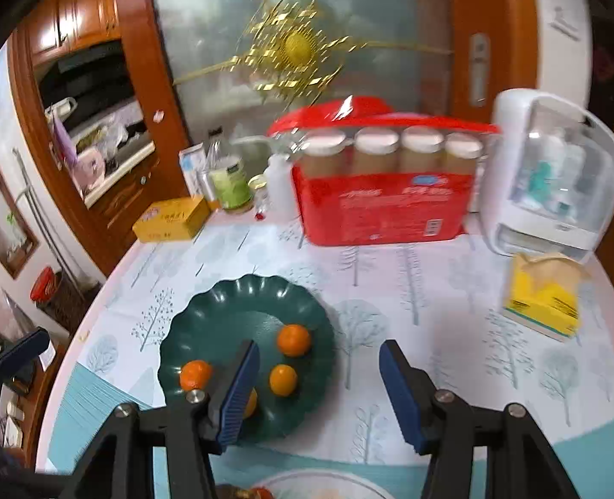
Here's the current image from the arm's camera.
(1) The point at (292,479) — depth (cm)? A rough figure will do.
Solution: around 19 centimetres
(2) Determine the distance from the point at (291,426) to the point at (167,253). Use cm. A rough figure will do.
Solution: around 44 centimetres
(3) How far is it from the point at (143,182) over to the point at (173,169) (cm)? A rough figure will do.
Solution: around 97 centimetres
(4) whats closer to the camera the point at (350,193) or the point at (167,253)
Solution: the point at (350,193)
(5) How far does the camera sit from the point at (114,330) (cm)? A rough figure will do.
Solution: around 37 centimetres
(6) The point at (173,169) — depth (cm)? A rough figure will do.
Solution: around 63 centimetres
